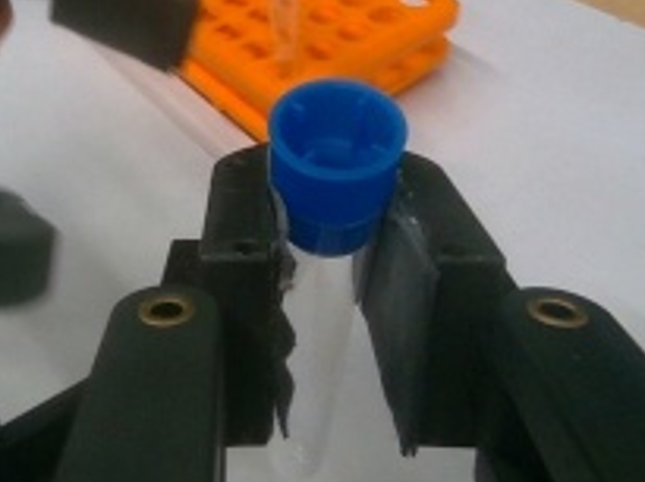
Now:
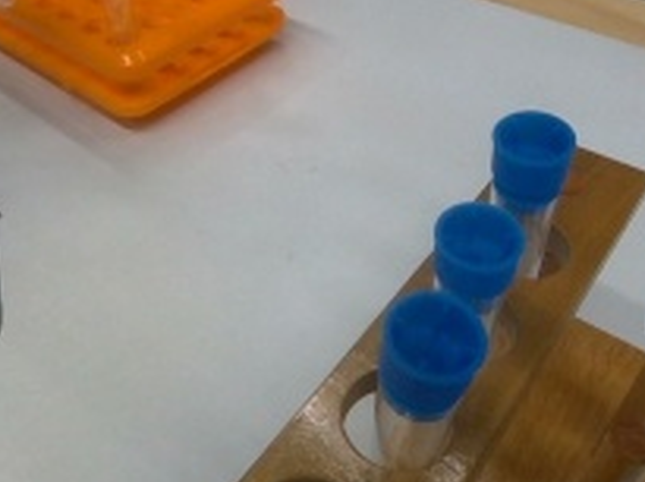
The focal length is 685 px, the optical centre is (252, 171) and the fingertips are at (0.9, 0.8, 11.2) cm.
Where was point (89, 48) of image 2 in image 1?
[246, 73]
